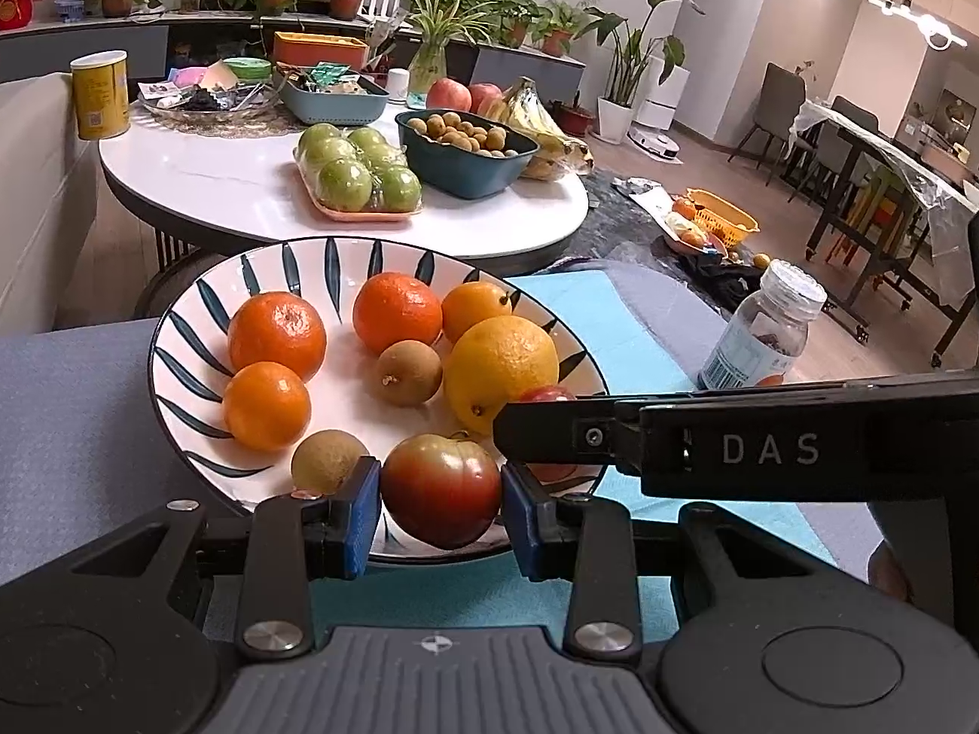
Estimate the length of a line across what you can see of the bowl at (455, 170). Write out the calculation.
Real size ≈ 16.8 cm
Edges: (399, 132), (519, 174)
Apparent size = √((519 - 399)² + (174 - 132)²) = 127 px
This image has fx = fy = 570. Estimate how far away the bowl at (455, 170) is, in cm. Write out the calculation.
Distance from the camera = focal length · real size / apparent size = 570 · 16.8 / 127 = 75.4 cm
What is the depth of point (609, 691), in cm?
5.1
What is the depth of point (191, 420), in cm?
18.2
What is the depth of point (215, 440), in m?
0.185
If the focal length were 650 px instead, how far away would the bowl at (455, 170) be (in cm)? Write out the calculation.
Distance from the camera = focal length · real size / apparent size = 650 · 16.8 / 127 = 86.0 cm
